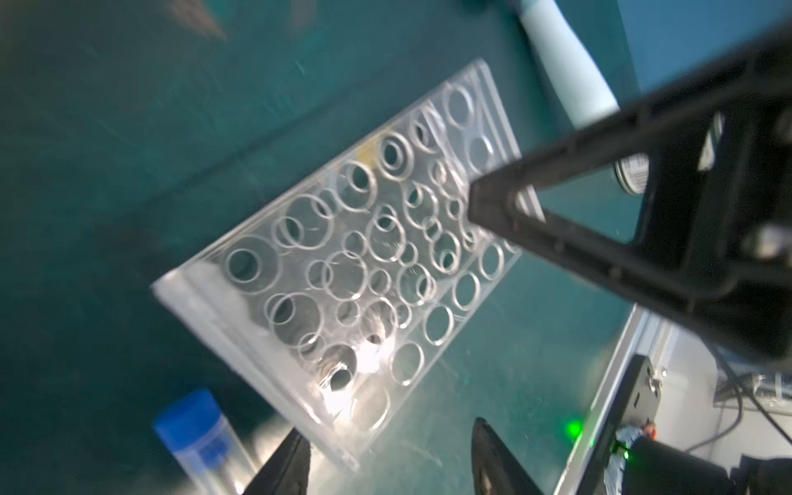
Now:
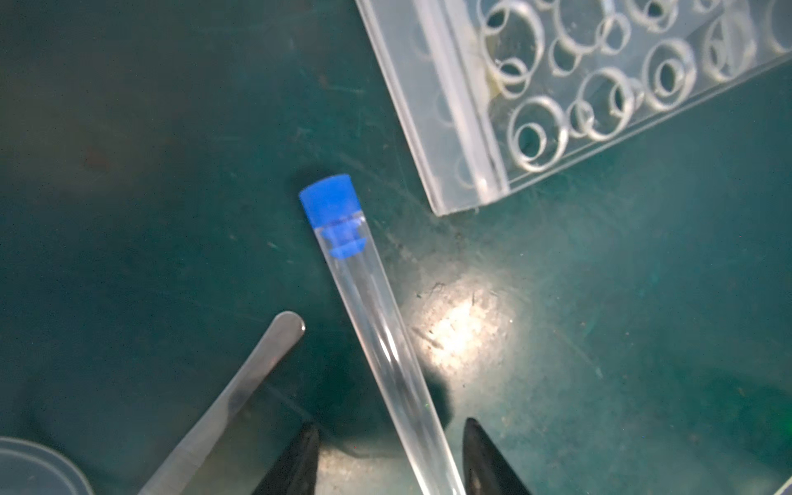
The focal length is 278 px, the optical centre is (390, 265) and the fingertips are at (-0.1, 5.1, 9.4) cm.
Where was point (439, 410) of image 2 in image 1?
out of view
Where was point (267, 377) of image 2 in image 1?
out of view
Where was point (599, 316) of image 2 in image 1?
[434, 421]
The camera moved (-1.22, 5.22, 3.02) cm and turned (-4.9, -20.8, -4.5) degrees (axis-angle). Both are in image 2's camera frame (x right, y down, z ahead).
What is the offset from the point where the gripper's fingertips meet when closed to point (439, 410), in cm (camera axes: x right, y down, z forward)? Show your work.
Same point in image 1: out of view, so can't triangulate
Estimated depth ≈ 10.5 cm
Right of the camera ≈ 1.8 cm
Down from the camera ≈ 5.1 cm
Offset = (right, down, depth) − fingertips = (1.8, 5.1, 10.5) − (-0.1, 5.1, 9.4) = (1.9, 0.0, 1.1) cm
Between the fingers? maybe
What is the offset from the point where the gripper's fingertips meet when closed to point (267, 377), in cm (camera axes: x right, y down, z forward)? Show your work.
Same point in image 1: out of view, so can't triangulate
Estimated depth ≈ 9.3 cm
Right of the camera ≈ -4.1 cm
Down from the camera ≈ 3.5 cm
Offset = (right, down, depth) − fingertips = (-4.1, 3.5, 9.3) − (-0.1, 5.1, 9.4) = (-4.0, -1.6, -0.1) cm
Between the fingers? maybe
